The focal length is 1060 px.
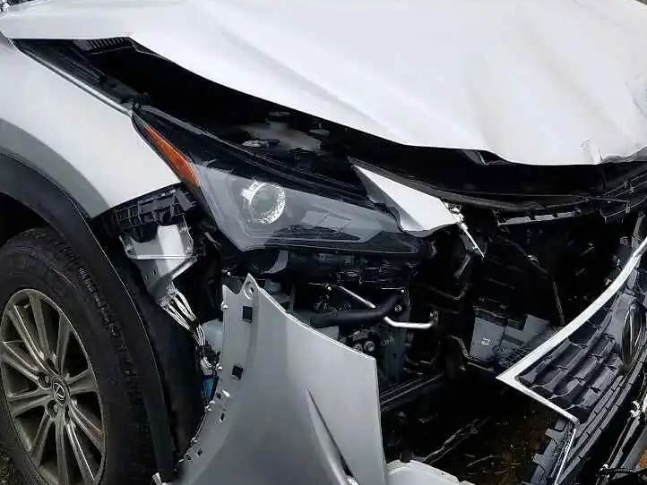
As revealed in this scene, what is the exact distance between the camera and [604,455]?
239 centimetres

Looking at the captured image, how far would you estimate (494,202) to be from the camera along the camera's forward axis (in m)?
2.24

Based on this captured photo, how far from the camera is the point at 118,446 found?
7.72 feet

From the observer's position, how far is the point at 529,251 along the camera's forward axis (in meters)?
2.32

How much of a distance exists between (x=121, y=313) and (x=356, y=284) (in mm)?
526

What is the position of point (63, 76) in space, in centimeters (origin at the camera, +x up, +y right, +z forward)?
(39, -62, 245)

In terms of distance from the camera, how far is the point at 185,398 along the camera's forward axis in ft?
7.29

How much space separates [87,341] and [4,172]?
485 millimetres

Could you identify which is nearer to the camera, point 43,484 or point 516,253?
point 516,253

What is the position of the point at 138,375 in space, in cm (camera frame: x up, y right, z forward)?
(-29, -40, 226)

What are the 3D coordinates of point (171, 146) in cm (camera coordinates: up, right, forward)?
(21, -32, 223)

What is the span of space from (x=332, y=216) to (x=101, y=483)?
89 centimetres

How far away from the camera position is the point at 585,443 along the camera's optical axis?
227 cm

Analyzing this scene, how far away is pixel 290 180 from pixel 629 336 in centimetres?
84

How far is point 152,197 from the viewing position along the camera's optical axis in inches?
85.5

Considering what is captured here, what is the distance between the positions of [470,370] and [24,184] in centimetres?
110

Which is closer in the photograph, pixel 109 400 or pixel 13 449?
pixel 109 400

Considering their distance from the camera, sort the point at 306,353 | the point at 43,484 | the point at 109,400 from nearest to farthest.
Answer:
the point at 306,353 → the point at 109,400 → the point at 43,484

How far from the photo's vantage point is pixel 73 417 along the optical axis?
2567 millimetres

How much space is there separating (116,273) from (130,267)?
0.03 metres

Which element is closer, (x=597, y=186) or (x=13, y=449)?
(x=597, y=186)

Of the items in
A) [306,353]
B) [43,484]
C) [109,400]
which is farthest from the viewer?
[43,484]

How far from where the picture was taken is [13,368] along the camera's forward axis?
275 centimetres
